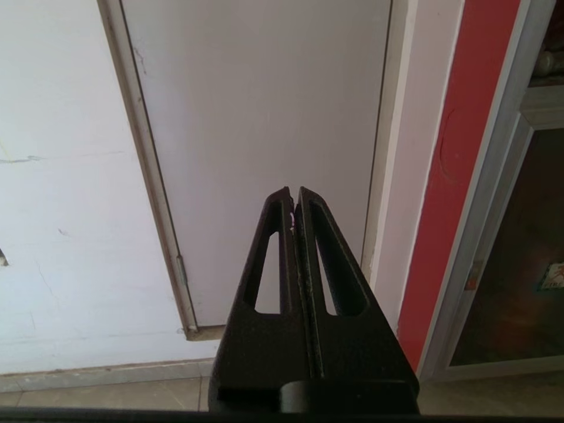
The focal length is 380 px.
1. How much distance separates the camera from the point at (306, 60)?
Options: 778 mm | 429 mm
778 mm
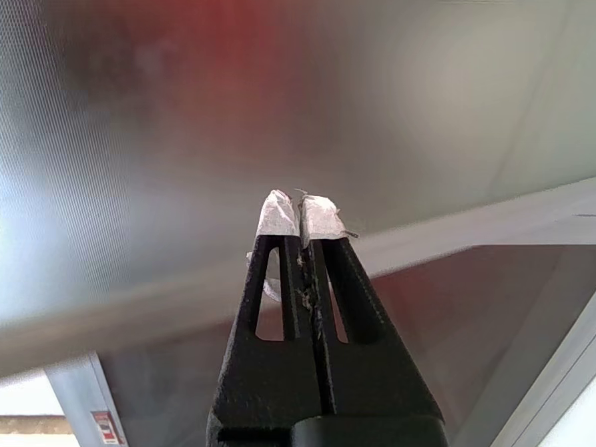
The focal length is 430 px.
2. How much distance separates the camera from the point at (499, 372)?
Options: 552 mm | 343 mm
552 mm
